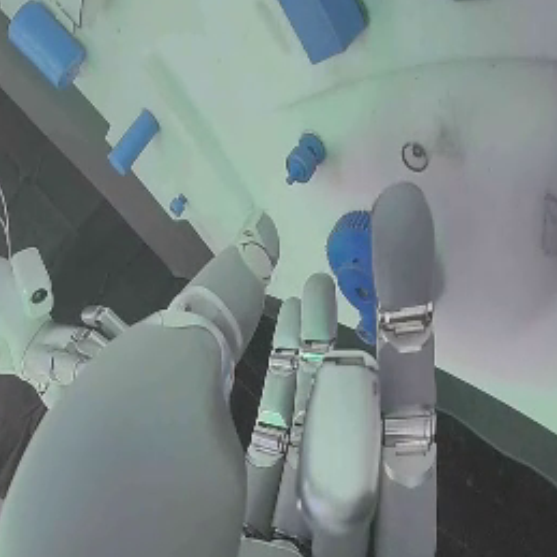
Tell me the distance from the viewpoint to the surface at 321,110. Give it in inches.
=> roughly 5.0 in
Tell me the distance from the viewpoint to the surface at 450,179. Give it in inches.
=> roughly 4.1 in
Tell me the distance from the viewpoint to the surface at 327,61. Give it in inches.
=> roughly 3.9 in
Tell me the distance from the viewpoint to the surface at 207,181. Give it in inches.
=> roughly 8.6 in
